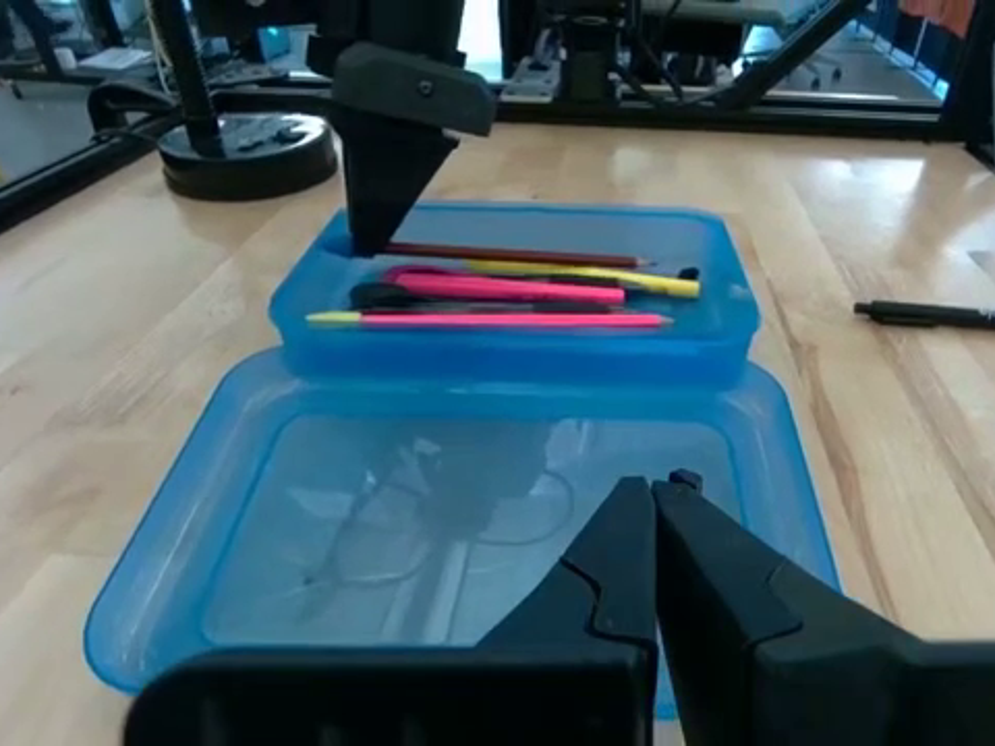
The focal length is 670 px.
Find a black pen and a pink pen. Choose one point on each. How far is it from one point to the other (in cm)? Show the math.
Black pen: at (898, 313), depth: about 36.3 cm
Pink pen: at (430, 280), depth: about 36.1 cm
Gap in the image plane: about 25.4 cm
Depth gap = 36.3 - 36.1 = 0.2 cm
Straight-line distance = sqrt(gap in the image plane^2 + depth gap^2) = sqrt(25.4^2 + 0.2^2) = 25.4 cm
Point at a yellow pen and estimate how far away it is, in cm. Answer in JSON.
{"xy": [668, 287], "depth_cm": 37.0}
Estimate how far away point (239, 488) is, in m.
0.247
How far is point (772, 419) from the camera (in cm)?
25.8
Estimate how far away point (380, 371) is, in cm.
28.3
